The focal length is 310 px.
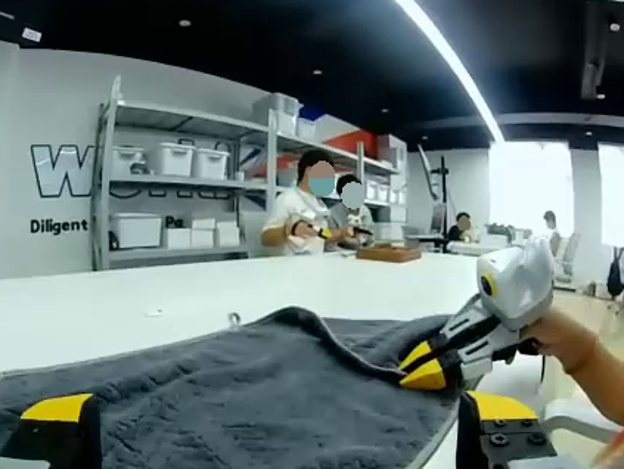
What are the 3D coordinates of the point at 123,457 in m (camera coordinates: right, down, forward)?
(-0.124, 0.150, 0.141)

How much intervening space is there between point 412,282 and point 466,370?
2.232ft

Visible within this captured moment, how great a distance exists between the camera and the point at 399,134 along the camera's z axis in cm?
570.9

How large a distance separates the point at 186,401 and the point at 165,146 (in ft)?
7.163

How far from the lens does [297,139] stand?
3.198 metres

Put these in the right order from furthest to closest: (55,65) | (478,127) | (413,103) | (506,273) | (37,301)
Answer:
(478,127) → (413,103) → (55,65) → (37,301) → (506,273)

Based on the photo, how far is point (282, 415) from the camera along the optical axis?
0.232 metres

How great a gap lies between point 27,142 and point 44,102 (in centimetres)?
38.5

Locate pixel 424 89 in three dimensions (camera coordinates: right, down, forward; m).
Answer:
(1.567, -1.990, 3.755)

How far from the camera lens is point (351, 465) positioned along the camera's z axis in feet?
0.557

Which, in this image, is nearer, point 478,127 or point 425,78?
point 425,78

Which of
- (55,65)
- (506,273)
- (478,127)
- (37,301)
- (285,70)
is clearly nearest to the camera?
(506,273)

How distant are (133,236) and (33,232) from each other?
910mm

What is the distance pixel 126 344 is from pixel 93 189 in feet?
8.068

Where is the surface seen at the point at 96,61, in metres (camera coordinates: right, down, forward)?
(-1.899, -1.682, 2.045)

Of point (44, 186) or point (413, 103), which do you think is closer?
point (44, 186)

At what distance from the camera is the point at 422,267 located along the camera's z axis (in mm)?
1273

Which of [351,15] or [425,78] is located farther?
[425,78]

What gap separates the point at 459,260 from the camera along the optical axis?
63.53 inches

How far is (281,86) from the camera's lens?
357.8cm

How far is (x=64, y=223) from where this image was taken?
77.48 inches

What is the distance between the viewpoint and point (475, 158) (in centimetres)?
559.6

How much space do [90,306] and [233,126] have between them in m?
2.451
